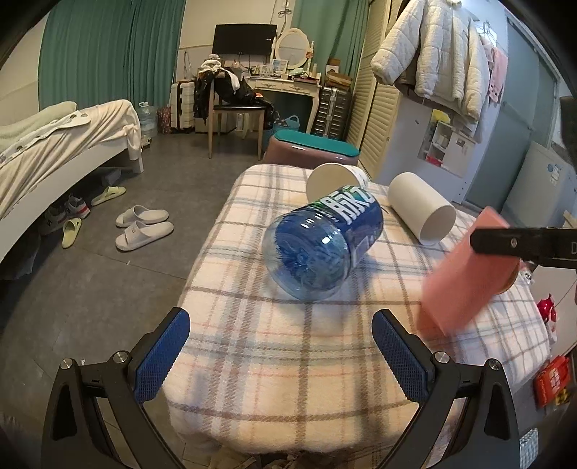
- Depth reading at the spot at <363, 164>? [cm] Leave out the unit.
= 165
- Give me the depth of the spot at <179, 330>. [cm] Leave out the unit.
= 9
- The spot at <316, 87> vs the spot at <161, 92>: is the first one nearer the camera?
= Yep
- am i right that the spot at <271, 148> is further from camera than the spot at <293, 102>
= Nope
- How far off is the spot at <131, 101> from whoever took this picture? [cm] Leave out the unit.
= 224
